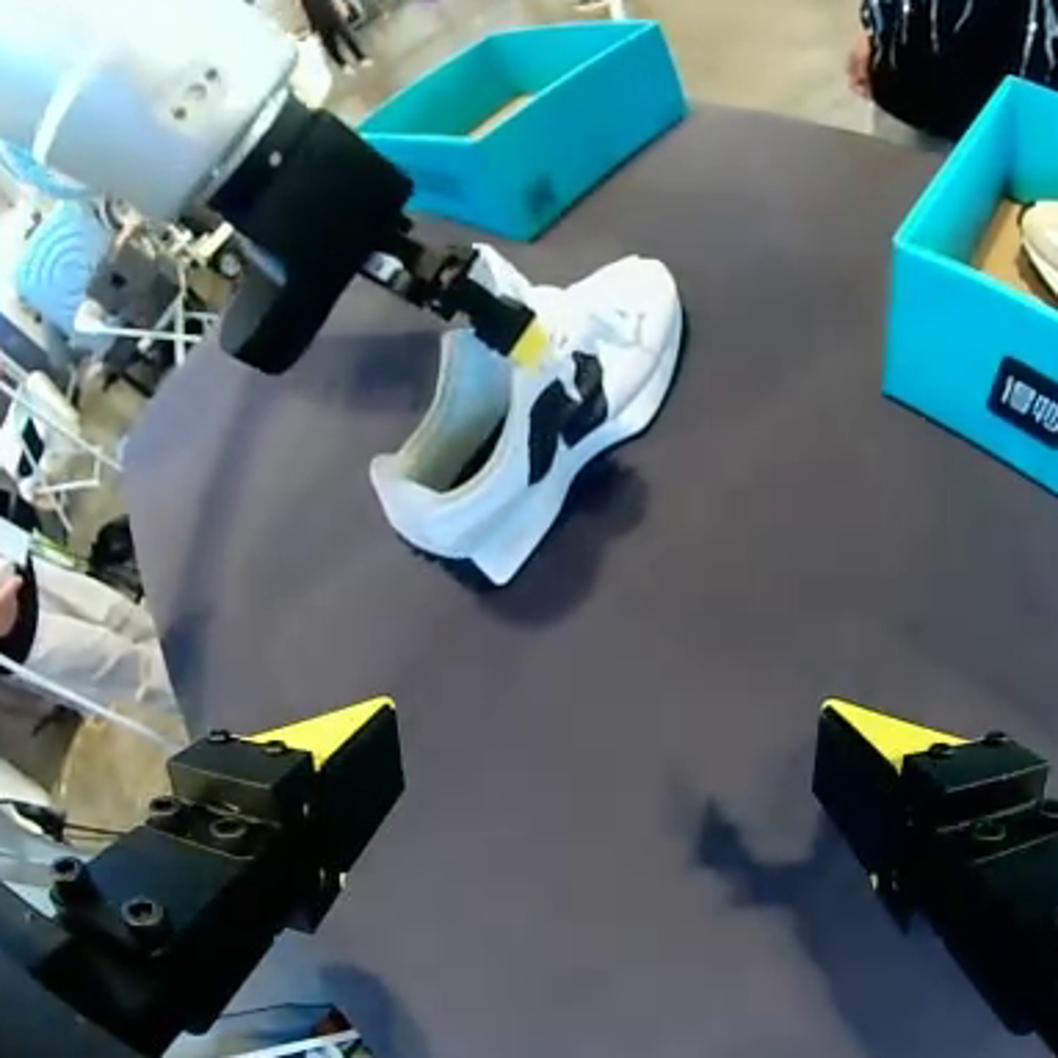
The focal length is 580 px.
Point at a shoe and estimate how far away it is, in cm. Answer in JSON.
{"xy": [476, 484], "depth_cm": 35.9}
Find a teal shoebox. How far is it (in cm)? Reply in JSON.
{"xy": [520, 122], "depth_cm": 49.1}
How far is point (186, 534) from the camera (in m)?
0.59
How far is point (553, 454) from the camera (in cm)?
39.3
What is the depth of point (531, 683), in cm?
37.6
